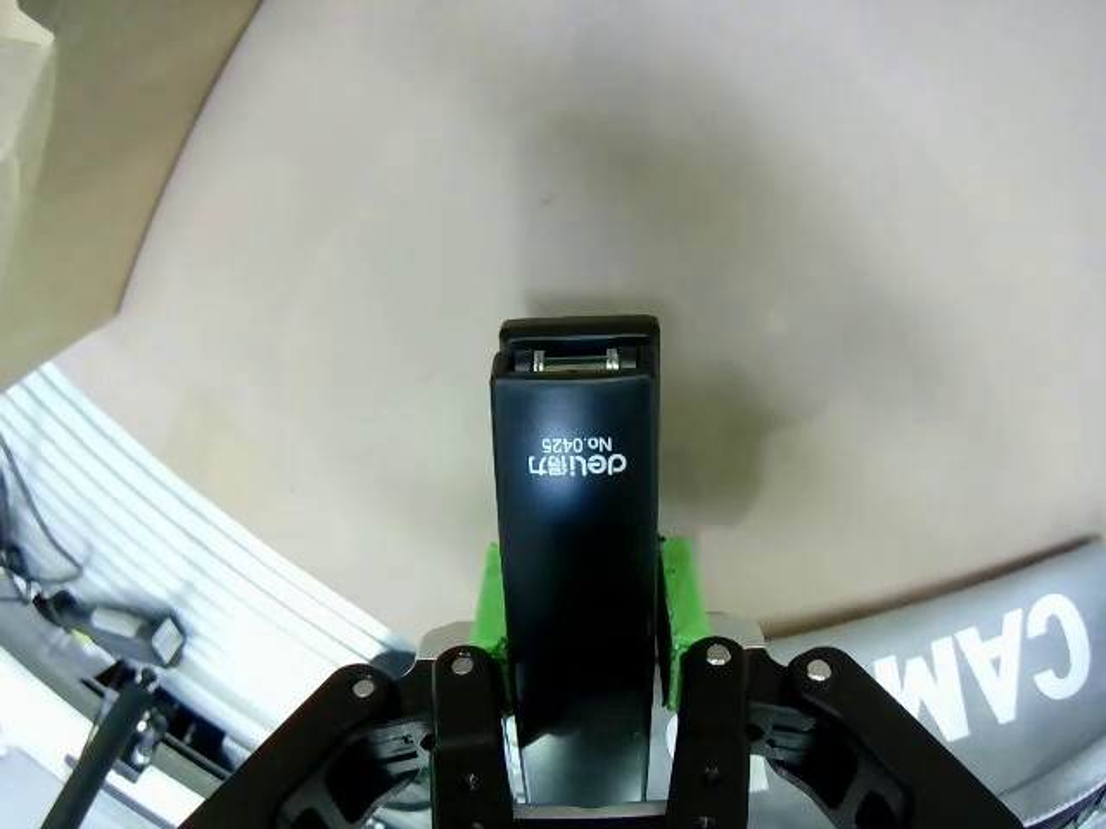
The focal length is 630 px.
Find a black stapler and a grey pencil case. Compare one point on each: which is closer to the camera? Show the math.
Black stapler: at (574, 517), depth ≈ 10.4 cm
Grey pencil case: at (1022, 665), depth ≈ 15.3 cm
Compare the depths: 10.4 < 15.3
Closer: black stapler
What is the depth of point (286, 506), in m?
0.196
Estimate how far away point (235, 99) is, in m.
0.133
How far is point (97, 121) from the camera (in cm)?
9.5
